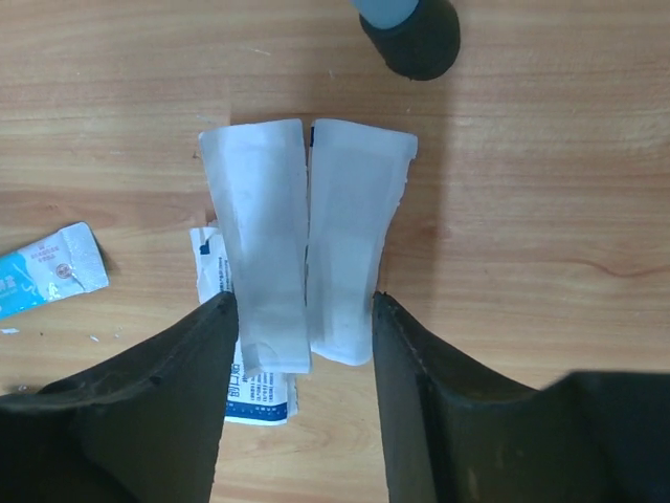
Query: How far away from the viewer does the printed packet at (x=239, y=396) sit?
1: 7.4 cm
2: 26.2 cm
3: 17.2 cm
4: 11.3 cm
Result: 3
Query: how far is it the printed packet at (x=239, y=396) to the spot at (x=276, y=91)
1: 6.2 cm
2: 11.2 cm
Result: 2
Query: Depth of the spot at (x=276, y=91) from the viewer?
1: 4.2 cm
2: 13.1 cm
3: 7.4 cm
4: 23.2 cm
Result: 2
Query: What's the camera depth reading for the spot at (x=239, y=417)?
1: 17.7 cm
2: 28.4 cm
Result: 1
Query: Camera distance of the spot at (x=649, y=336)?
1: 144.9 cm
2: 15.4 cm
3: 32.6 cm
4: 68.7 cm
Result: 2
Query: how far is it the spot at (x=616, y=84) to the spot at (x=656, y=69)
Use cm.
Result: 1.0 cm
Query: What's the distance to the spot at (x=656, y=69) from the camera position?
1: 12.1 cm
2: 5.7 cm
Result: 1
